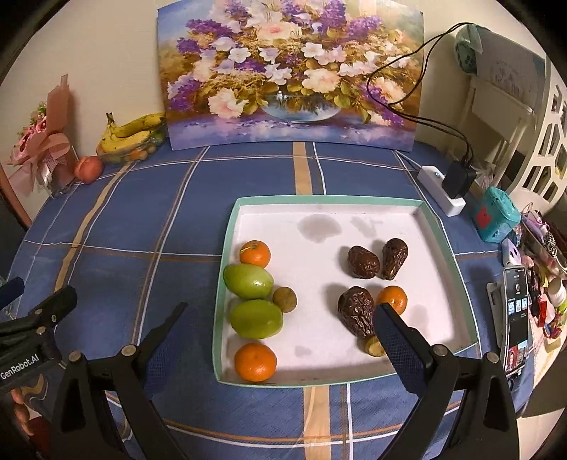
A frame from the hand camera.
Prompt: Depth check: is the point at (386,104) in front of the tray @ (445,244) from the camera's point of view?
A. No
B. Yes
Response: A

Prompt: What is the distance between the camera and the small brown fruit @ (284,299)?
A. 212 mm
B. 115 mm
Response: A

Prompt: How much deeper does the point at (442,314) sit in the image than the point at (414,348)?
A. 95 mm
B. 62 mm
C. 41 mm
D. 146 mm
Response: D

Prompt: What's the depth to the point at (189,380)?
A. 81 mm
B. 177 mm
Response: B

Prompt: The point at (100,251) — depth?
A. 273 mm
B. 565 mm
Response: A

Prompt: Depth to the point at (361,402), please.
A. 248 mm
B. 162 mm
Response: B

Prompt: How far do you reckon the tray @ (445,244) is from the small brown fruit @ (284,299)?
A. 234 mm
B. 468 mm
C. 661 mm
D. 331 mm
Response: A

